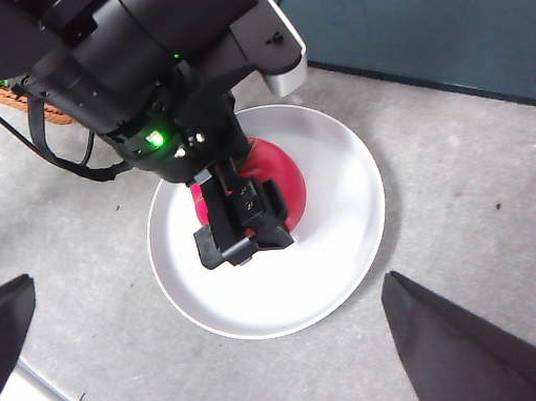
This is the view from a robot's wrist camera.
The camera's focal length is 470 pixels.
Question: right of the claw: the white plate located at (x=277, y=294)?
Answer: yes

Question: Determine if the end effector, advanced 20 in along its pointing direction, would still be short of the white plate.
Answer: no

